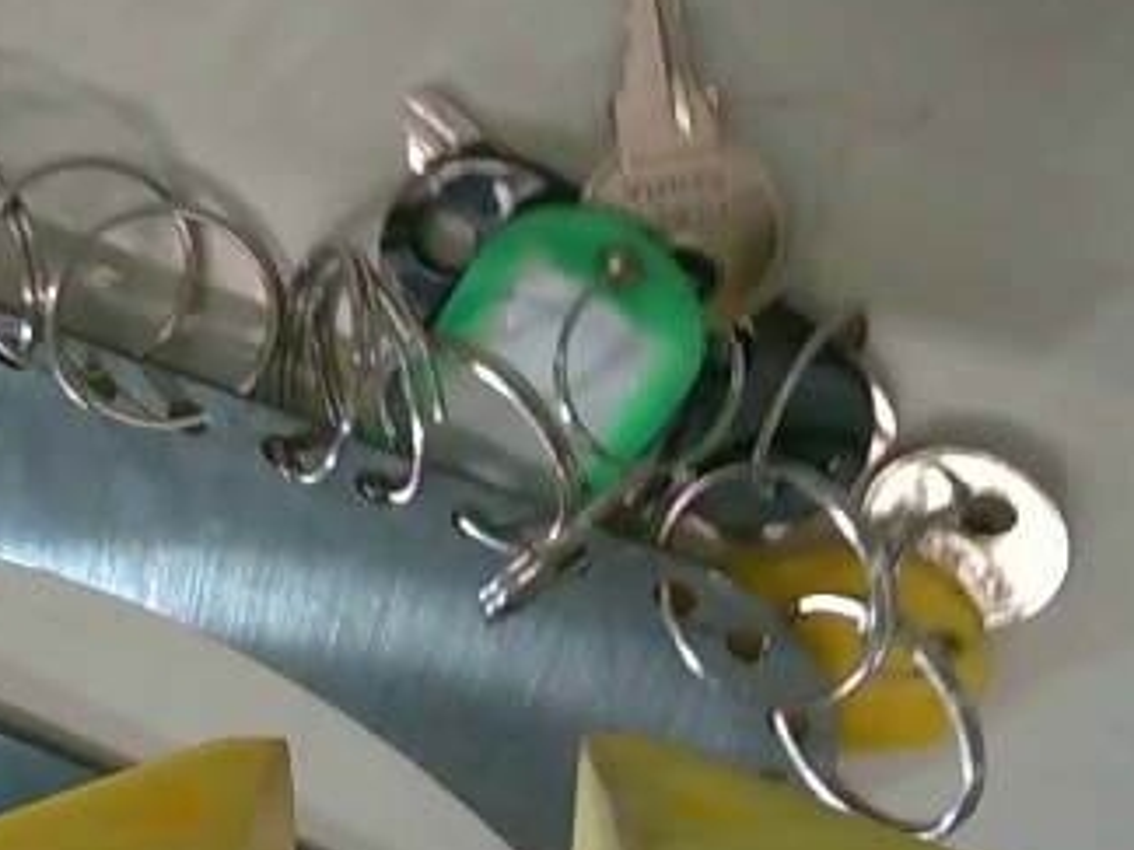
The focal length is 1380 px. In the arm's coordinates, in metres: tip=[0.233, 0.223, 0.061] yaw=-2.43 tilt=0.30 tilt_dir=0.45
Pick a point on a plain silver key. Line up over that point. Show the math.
Plain silver key: at (670, 141)
Spot straight below the gripper: (554, 520)
Gap right in the picture ≈ 0.007 m
Gap up in the picture ≈ 0.035 m
Picture right, in the arm's axes = (cos(yaw), sin(yaw)) = (cos(-2.43), sin(-2.43)) = (-0.757, -0.653)
Picture up, in the arm's axes = (-sin(yaw), cos(yaw)) = (0.653, -0.757)
Move = gap right · picture right + gap up · picture up = 0.007 · (-0.757, -0.653) + 0.035 · (0.653, -0.757) = (0.018, -0.031) m
Goal = tip + move = (0.233, 0.223) + (0.018, -0.031) = (0.251, 0.192) m
Length of the move = √(0.018² + (-0.031)²) = 0.036 m
Lined up to begin with (within 0.02 m)? 0.036 ≥ 0.02, so no
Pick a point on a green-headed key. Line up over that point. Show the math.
Green-headed key: at (582, 334)
Spot straight below the gripper: (554, 520)
Gap right in the picture ≈ 0.001 m
Gap up in the picture ≈ 0.019 m
Picture right, in the arm's axes = (cos(yaw), sin(yaw)) = (cos(-2.43), sin(-2.43)) = (-0.757, -0.653)
Picture up, in the arm's axes = (-sin(yaw), cos(yaw)) = (0.653, -0.757)
Move = gap right · picture right + gap up · picture up = 0.001 · (-0.757, -0.653) + 0.019 · (0.653, -0.757) = (0.012, -0.015) m
Goal = tip + move = (0.233, 0.223) + (0.012, -0.015) = (0.245, 0.208) m
Length of the move = √(0.012² + (-0.015)²) = 0.019 m
Lined up to begin with (within 0.02 m)? 0.019 < 0.02, so yes
